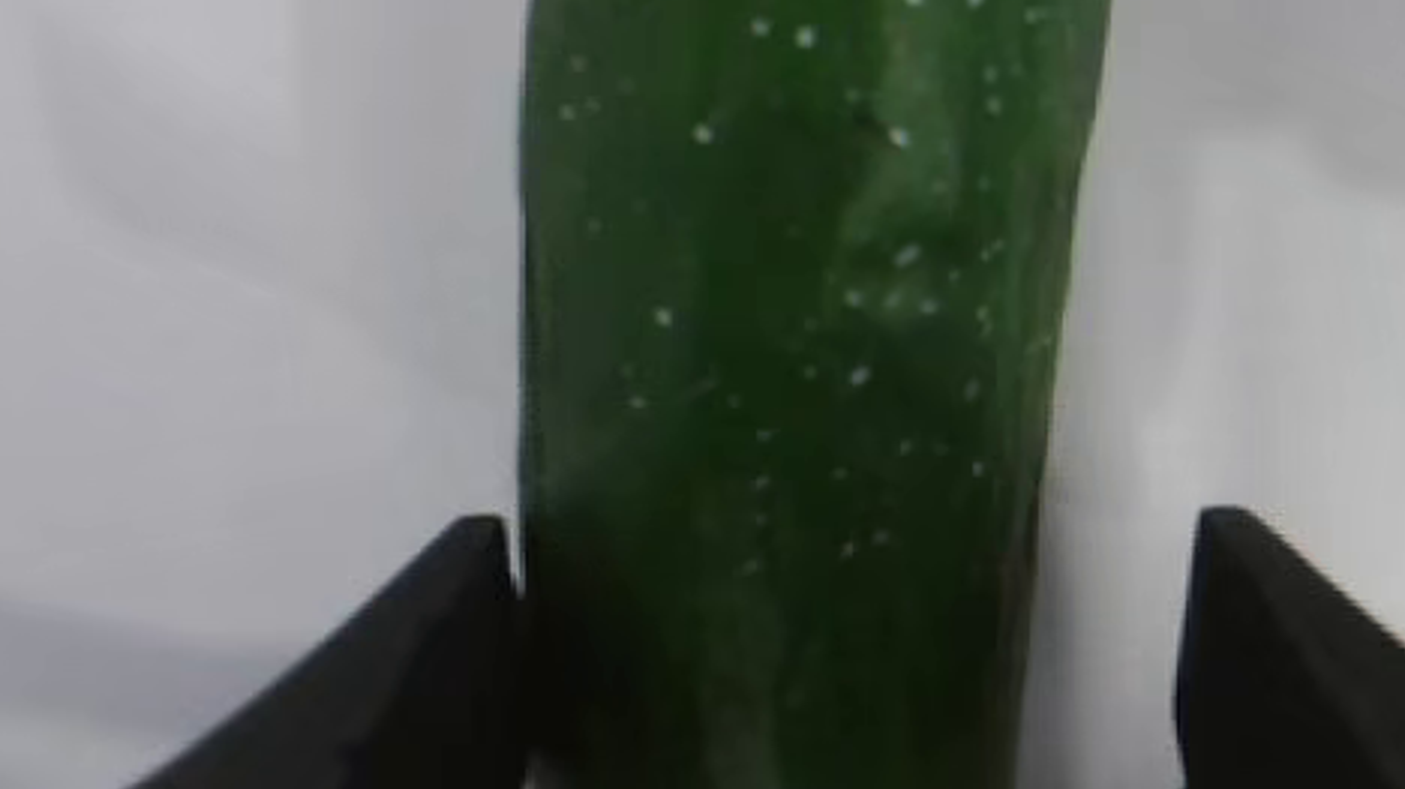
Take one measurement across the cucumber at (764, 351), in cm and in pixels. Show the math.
Actual span ~ 4.1 cm
Edge pixels: (524, 331), (1053, 376)
Apparent span = sqrt((1053 - 524)**2 + (376 - 331)**2) = 531 px
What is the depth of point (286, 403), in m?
0.161
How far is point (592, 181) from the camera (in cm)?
10.4
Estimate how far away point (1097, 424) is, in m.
0.147
